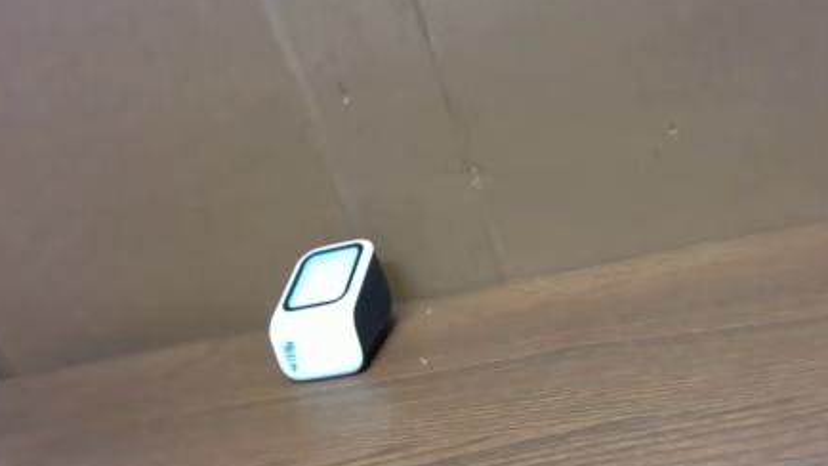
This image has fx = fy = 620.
Do you know how wide the white barcode scanner is? Round it.
about 12cm

